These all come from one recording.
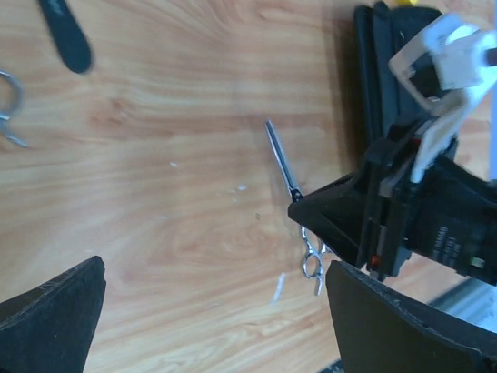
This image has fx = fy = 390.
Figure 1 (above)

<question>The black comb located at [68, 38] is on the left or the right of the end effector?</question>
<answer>The black comb located at [68, 38] is positioned to the gripper's left.</answer>
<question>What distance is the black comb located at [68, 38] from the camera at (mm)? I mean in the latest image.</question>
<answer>The z-distance from the camera to the black comb located at [68, 38] is 238 millimetres.</answer>
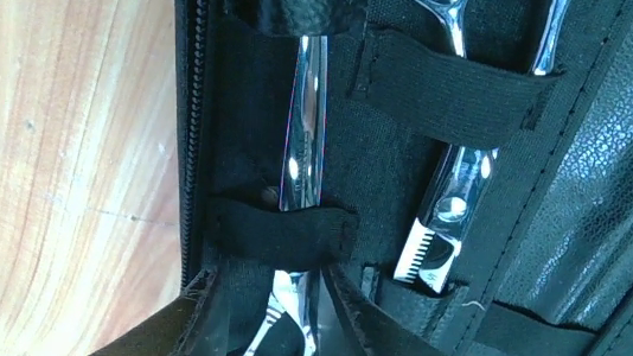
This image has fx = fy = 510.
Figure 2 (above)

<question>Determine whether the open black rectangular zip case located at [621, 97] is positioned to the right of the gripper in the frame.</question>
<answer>yes</answer>
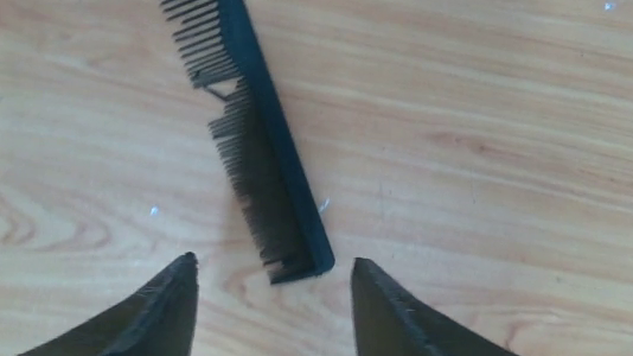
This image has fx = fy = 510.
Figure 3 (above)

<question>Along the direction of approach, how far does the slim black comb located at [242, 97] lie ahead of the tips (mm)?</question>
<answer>The approach depth from the fingertips to the slim black comb located at [242, 97] is about 68 millimetres.</answer>
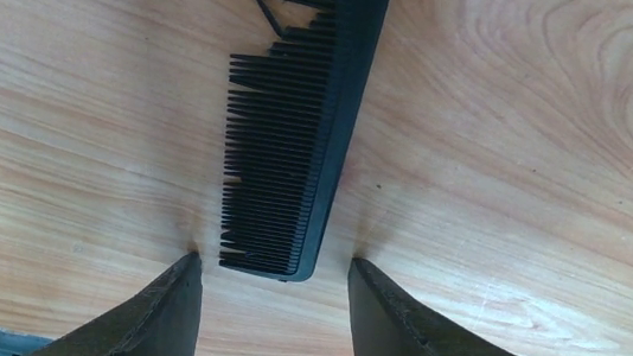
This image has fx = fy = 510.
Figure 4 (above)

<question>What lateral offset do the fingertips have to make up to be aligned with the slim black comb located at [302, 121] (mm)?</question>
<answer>The off-center distance of the slim black comb located at [302, 121] from the gripper centerline is 6 millimetres right.</answer>
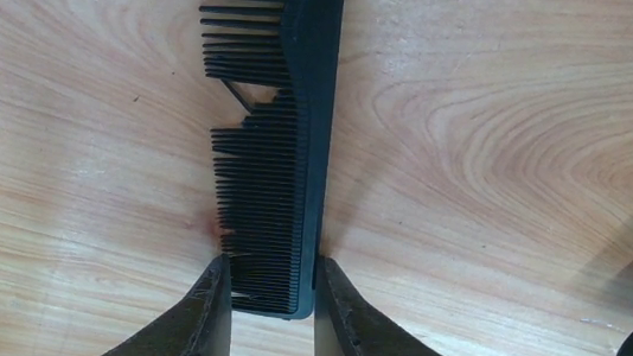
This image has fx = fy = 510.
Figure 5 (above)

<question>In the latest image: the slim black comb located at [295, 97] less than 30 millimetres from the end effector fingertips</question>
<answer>no</answer>
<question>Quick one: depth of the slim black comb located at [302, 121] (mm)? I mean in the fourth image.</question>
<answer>The slim black comb located at [302, 121] is at a depth of 112 millimetres.</answer>
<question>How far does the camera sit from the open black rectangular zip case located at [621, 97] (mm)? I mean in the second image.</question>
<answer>In camera coordinates, the open black rectangular zip case located at [621, 97] has a depth of 107 millimetres.</answer>
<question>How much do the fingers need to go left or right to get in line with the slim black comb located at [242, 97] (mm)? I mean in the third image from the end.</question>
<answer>The lateral offset of the slim black comb located at [242, 97] from the gripper fingertips is 12 millimetres left.</answer>
